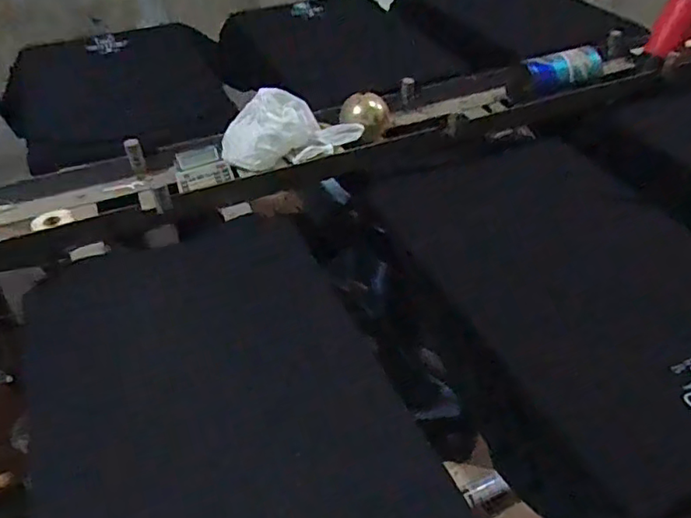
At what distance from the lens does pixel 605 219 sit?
1035 millimetres

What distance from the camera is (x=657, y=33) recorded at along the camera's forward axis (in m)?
1.281

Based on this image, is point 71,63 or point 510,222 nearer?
point 510,222

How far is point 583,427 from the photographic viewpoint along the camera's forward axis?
108.6 cm

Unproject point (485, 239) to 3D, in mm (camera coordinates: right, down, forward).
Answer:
(279, -40, 1147)

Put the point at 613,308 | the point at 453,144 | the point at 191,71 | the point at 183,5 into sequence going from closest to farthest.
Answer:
the point at 613,308
the point at 453,144
the point at 191,71
the point at 183,5

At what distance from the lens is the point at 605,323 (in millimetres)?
1020

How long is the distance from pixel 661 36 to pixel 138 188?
1.150m

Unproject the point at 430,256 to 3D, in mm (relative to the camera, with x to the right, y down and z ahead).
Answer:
(180, -6, 1210)

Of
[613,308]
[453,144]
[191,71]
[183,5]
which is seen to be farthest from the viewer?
[183,5]

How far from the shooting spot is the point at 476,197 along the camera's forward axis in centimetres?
115.1

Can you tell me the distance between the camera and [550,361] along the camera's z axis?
1.101 metres

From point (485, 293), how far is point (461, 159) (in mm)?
277

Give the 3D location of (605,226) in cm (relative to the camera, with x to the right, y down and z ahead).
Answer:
(46.8, -5.8, 103.6)

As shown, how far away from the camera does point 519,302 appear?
115.4 centimetres

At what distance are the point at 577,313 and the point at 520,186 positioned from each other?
0.863 feet

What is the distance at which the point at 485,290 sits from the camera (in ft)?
3.869

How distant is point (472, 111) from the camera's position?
3.992ft

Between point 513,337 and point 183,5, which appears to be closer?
point 513,337

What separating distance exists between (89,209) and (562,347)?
0.898 m

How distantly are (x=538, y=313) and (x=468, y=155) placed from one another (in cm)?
33.7

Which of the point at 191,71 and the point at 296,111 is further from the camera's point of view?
the point at 191,71

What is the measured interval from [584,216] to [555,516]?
1.948 ft
